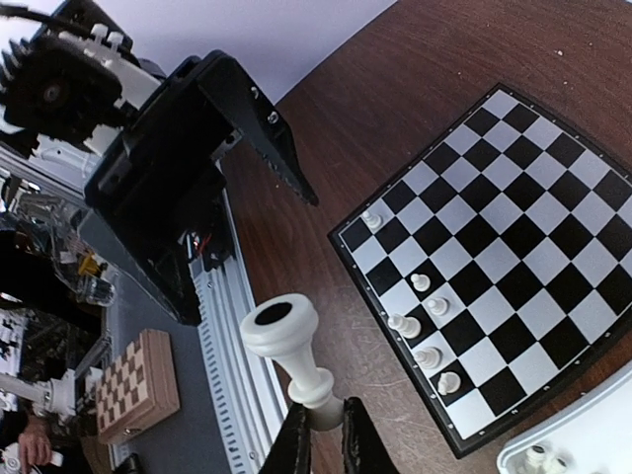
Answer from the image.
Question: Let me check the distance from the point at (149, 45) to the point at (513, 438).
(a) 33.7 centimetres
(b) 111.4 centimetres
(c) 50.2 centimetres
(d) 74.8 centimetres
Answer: d

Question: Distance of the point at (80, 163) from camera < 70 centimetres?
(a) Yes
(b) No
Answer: a

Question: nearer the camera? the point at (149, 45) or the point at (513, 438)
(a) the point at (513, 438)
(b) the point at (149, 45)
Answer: a

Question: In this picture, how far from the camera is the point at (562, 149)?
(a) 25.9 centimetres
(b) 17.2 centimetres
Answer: a

